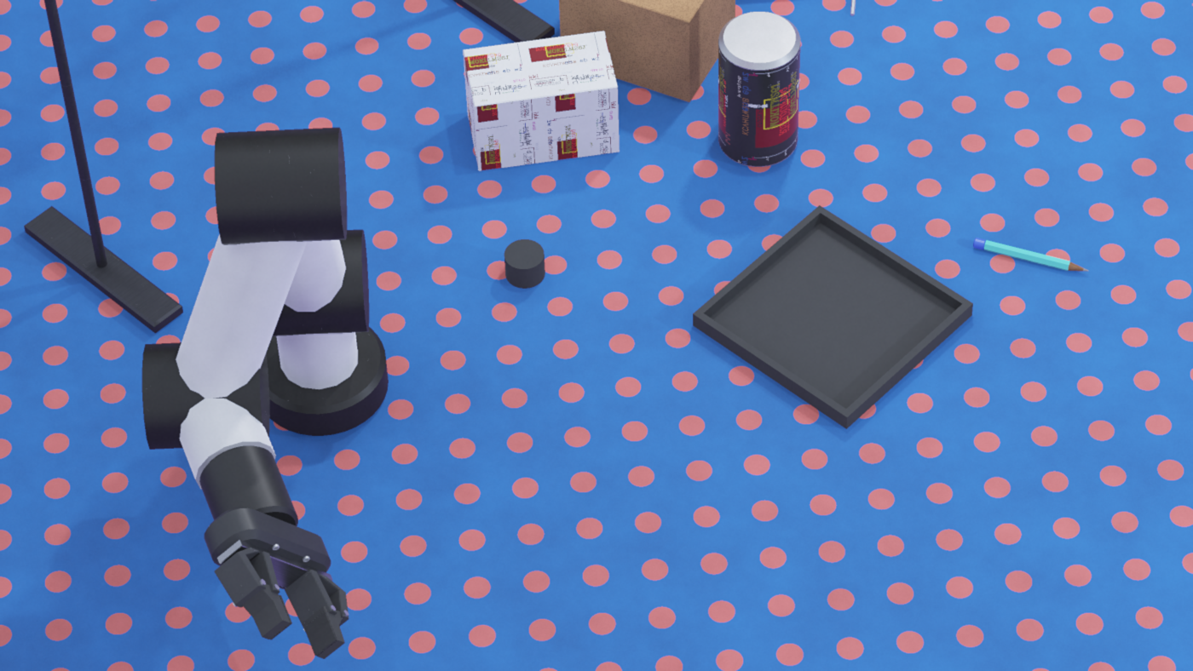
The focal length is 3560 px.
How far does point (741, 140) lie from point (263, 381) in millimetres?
509

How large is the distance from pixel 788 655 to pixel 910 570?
121 mm

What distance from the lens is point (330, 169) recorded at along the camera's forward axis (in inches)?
96.14

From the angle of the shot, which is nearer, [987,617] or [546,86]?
[987,617]

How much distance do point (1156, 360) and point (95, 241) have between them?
84.6 centimetres

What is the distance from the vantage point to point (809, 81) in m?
3.001

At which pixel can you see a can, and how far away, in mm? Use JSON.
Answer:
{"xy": [758, 88], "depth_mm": 2863}

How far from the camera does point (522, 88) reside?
9.498 ft

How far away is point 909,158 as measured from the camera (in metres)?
2.941

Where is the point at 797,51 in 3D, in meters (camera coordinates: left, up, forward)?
(-0.161, 0.228, 2.858)

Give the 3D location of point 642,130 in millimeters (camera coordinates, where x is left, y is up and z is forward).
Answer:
(-39, 171, 2969)

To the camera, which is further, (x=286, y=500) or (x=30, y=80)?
(x=30, y=80)

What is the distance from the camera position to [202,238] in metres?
2.902

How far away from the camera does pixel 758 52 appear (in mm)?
2853

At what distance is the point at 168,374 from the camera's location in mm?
2582

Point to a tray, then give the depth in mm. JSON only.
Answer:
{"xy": [832, 316], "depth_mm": 2829}

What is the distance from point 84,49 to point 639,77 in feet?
1.566

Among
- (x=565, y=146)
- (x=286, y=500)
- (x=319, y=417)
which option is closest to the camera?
(x=286, y=500)

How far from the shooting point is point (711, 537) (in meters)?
2.694
